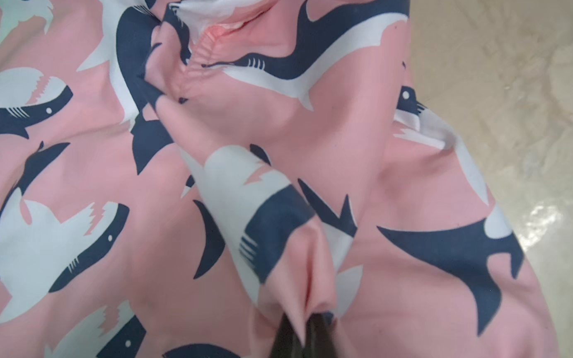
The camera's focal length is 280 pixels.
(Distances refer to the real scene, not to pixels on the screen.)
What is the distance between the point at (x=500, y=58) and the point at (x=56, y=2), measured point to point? roughly 30.1 cm
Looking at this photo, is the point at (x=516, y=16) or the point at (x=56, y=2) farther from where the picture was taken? the point at (x=56, y=2)
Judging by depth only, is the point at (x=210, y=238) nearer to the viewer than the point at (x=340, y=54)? no
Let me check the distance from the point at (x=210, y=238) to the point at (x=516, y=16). roughly 21.7 cm
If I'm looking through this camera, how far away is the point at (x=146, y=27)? roughly 18.4 cm
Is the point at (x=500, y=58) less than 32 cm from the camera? yes
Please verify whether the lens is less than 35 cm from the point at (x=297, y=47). yes
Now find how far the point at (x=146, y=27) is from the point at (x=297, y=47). roughly 10.0 cm
